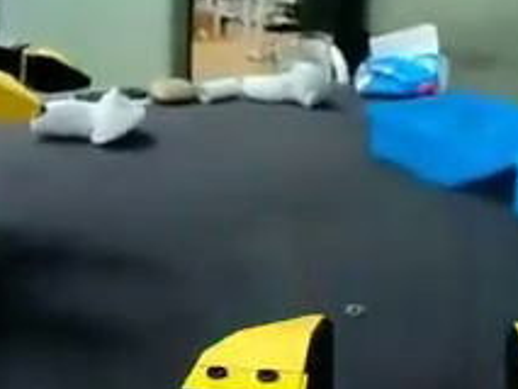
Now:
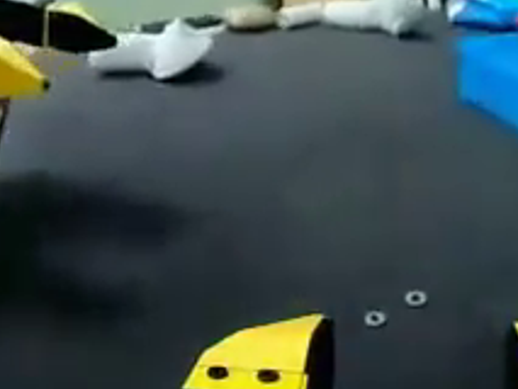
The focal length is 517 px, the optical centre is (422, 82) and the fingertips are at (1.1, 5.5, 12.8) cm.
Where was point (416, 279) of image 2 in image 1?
[355, 302]
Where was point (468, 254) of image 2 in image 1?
[397, 285]
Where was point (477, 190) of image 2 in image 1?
[397, 230]
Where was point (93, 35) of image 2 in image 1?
[71, 77]
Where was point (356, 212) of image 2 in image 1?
[293, 252]
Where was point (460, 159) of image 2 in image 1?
[378, 206]
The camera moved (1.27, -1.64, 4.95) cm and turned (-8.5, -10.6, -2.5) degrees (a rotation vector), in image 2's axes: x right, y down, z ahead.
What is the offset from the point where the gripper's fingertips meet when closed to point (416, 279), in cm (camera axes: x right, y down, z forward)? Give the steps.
Match in image 1: (355, 302)
Lens distortion: too large to triangulate
Depth ~ 25.1 cm
Right of the camera ~ -0.3 cm
Down from the camera ~ 10.1 cm
From the fingertips = (right, down, depth) - fingertips = (-0.3, 10.1, 25.1) - (1.1, 5.5, 12.8) = (-1.4, 4.6, 12.3) cm
If I closed now, would that point be between the fingertips? no
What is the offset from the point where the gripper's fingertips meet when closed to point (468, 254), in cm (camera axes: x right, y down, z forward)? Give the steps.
Match in image 1: (397, 285)
Lens distortion: too large to triangulate
Depth ~ 27.3 cm
Right of the camera ~ 2.5 cm
Down from the camera ~ 9.5 cm
From the fingertips = (right, down, depth) - fingertips = (2.5, 9.5, 27.3) - (1.1, 5.5, 12.8) = (1.4, 4.0, 14.5) cm
If I closed now, would that point be between the fingertips? no
